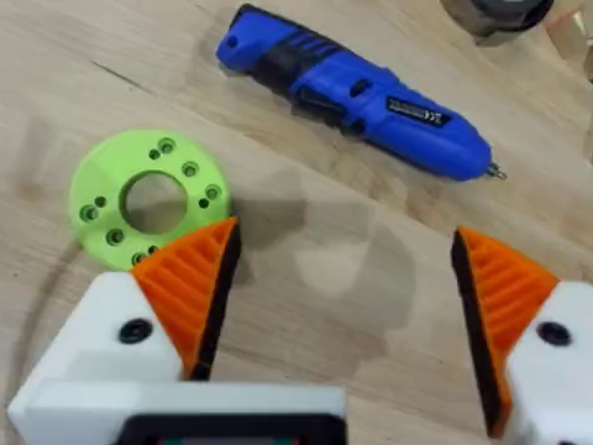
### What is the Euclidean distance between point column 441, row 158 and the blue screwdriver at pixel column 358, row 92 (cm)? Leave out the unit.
7.4

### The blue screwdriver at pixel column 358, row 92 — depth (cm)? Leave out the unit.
28.8

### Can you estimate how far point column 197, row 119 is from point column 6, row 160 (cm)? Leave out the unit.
10.8

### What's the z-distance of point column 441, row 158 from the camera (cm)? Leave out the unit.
30.4

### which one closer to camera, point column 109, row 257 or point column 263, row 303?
point column 109, row 257

